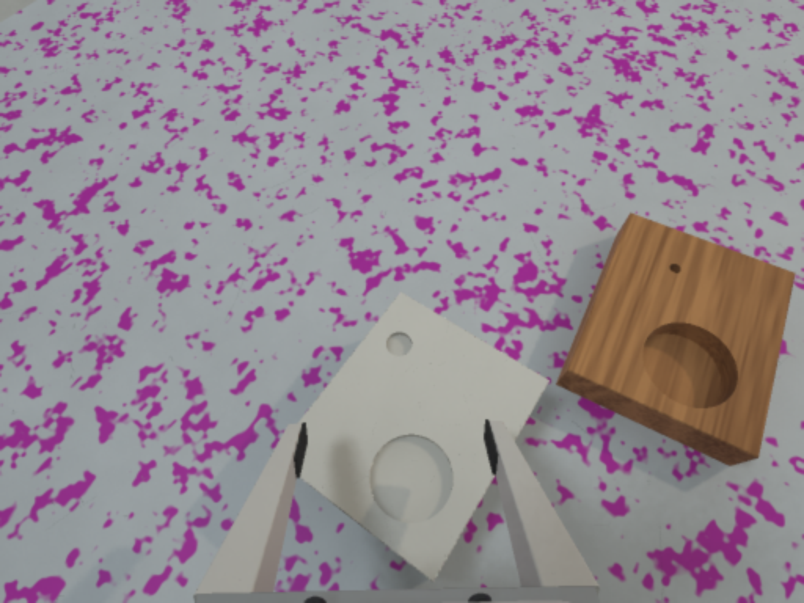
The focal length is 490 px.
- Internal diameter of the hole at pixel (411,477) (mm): 32
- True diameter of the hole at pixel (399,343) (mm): 11
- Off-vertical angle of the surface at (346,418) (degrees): 90
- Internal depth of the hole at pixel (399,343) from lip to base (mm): 3
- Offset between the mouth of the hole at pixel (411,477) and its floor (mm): 4
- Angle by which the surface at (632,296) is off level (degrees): 0
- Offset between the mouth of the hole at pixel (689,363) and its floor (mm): 13
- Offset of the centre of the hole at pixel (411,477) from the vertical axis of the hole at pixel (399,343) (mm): 55
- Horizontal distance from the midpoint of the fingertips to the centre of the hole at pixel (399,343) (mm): 43
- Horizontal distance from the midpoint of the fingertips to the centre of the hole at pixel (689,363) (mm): 135
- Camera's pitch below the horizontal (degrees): 62
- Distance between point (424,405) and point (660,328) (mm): 123
